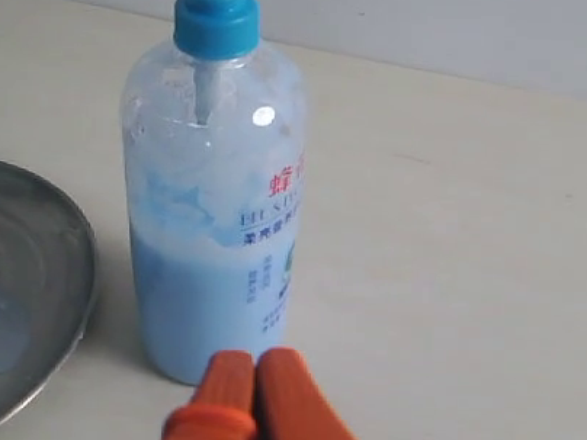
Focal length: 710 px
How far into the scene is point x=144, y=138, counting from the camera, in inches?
The depth is 12.2 inches.

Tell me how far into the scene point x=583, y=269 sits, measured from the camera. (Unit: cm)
Estimated at 50.3 centimetres.

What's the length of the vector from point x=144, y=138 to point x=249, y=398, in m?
Around 0.226 metres, point to point.

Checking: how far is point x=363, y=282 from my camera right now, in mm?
Looks like 476 millimetres.

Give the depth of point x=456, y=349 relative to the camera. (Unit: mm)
I'd estimate 443 millimetres.

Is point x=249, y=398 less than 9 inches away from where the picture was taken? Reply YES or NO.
YES

